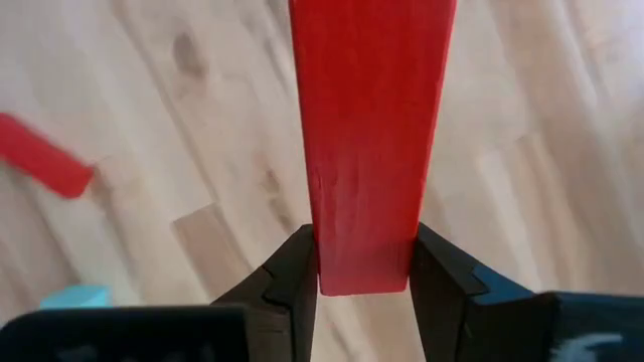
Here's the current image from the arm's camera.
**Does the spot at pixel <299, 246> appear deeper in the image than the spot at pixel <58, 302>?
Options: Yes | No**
No

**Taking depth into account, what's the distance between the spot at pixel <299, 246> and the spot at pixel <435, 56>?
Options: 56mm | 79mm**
56mm

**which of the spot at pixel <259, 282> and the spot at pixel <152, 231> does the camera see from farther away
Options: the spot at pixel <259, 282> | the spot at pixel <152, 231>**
the spot at pixel <152, 231>

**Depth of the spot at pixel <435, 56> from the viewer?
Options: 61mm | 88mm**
61mm

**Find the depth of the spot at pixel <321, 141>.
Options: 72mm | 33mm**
72mm

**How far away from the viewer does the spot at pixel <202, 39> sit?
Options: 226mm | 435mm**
226mm

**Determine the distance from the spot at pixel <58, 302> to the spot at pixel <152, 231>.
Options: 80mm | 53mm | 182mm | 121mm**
80mm

